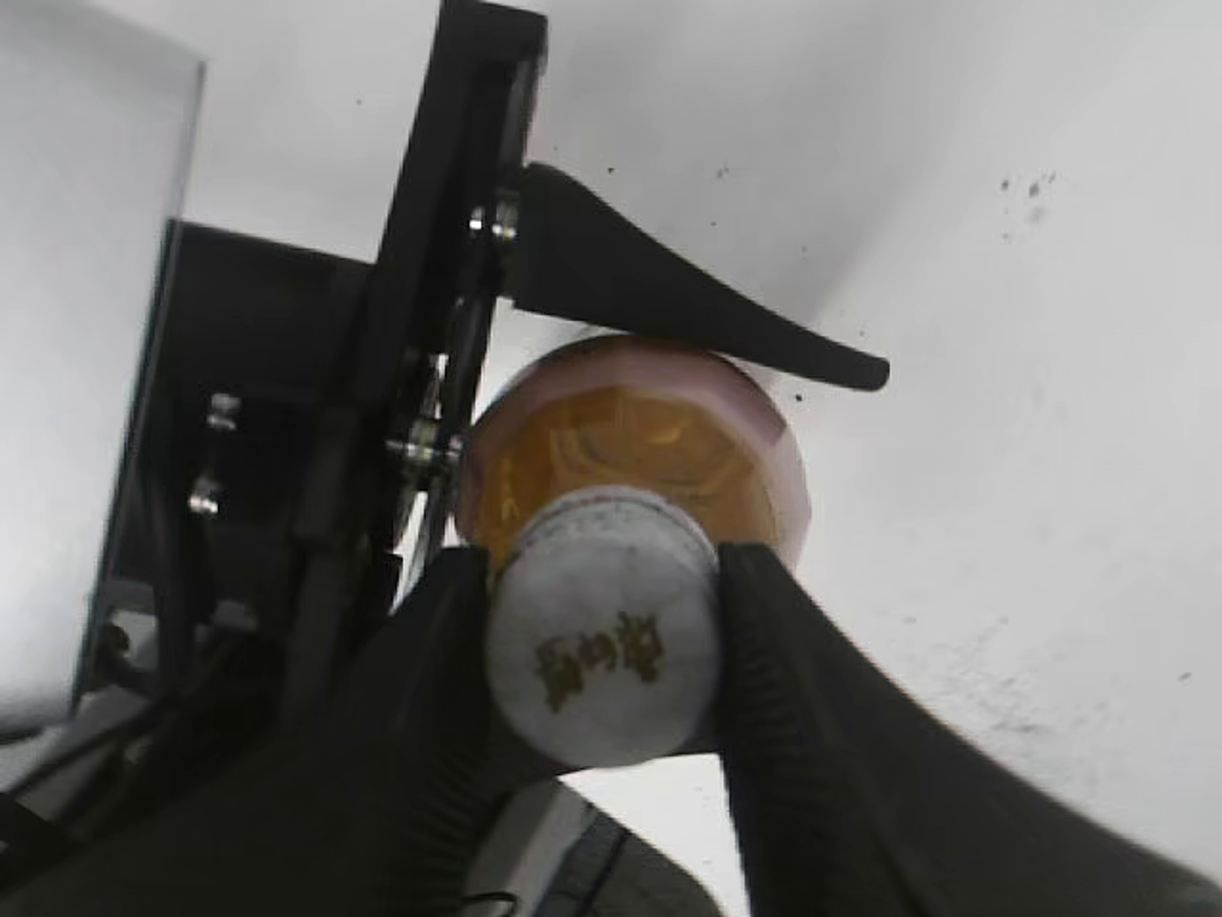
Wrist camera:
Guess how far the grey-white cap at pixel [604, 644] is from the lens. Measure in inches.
Roughly 4.2 in.

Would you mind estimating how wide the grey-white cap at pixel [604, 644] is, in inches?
My estimate is 1.0 in.

